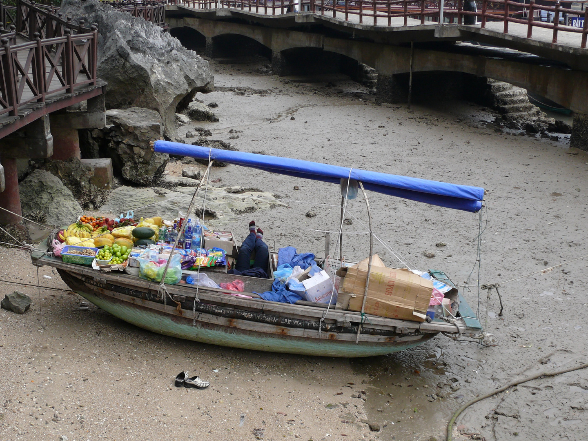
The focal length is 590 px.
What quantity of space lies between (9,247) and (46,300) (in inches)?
73.1

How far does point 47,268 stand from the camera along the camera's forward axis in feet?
28.7

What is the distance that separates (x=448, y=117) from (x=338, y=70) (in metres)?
11.1

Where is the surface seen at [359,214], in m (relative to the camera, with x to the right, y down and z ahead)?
(1.34, -0.11, 12.05)

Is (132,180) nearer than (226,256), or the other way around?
(226,256)

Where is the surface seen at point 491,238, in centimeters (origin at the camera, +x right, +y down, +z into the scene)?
(360, 33, 1090)

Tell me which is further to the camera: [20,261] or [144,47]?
[144,47]

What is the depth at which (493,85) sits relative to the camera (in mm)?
22433

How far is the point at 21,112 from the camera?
27.6 ft

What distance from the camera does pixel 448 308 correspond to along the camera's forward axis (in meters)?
7.10

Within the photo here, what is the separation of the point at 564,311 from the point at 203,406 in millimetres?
5427

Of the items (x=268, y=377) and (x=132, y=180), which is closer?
(x=268, y=377)

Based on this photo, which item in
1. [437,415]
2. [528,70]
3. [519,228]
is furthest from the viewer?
[528,70]

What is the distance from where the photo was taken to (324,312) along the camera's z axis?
21.8 ft

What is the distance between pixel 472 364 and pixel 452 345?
46 centimetres

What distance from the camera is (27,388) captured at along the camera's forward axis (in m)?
5.91

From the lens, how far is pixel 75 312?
25.2 ft

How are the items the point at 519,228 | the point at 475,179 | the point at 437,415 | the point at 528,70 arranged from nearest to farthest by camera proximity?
the point at 437,415
the point at 519,228
the point at 475,179
the point at 528,70

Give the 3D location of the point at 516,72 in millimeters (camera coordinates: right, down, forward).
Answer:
(6351, -4247, 17127)

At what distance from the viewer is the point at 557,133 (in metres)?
18.7

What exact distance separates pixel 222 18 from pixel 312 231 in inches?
1053

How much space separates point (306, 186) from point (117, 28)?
20.9 feet

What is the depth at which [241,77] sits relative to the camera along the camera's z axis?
95.5 feet
